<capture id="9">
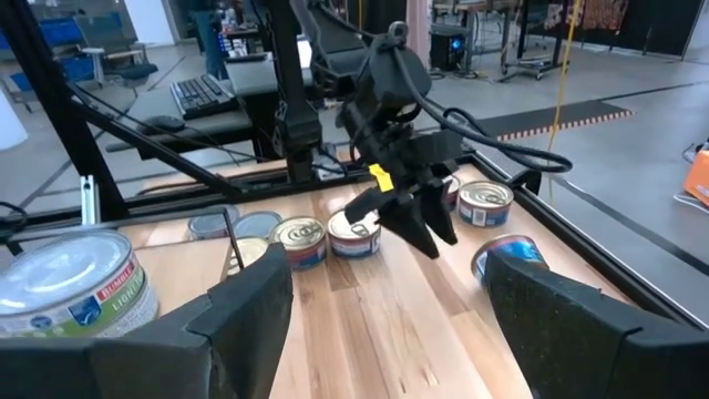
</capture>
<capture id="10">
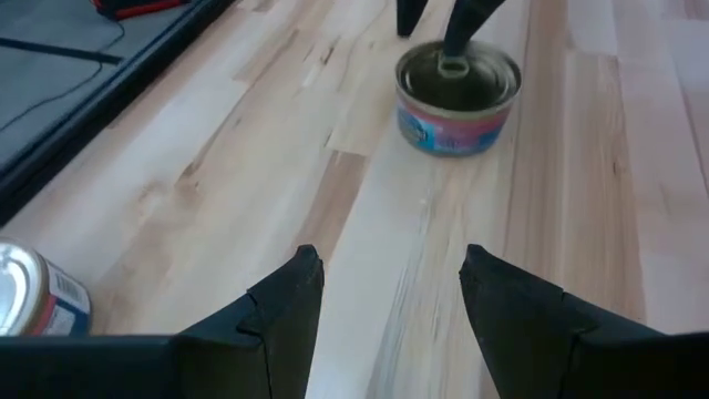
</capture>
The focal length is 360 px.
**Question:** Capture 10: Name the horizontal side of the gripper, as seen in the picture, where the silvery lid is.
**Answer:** left

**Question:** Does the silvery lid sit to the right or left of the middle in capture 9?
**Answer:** left

